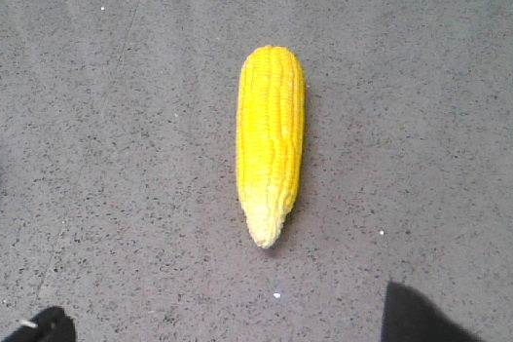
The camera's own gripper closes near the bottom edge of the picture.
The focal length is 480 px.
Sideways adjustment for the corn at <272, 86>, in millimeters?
Right: 31mm.

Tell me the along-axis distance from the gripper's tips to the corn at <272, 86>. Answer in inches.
10.4in.

